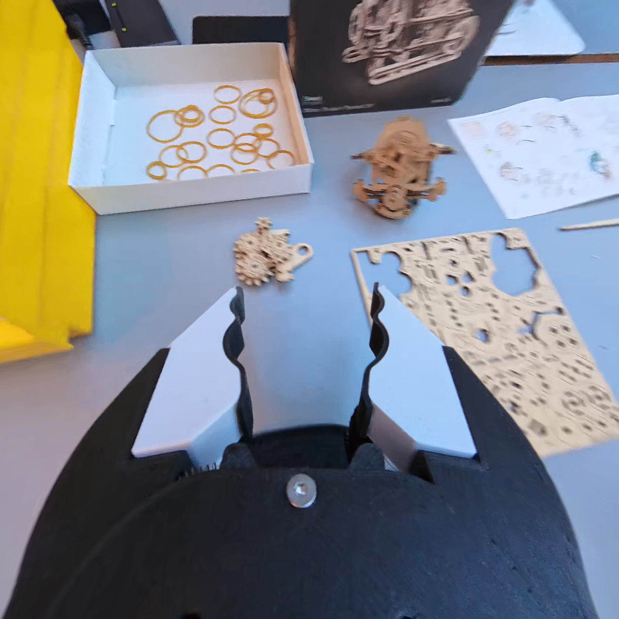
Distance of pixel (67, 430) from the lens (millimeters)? 168
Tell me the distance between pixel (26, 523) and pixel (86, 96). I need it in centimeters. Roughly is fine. 32
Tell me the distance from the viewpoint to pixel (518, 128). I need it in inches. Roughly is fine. 11
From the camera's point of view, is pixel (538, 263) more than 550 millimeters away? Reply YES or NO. NO
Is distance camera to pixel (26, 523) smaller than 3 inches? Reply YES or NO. NO
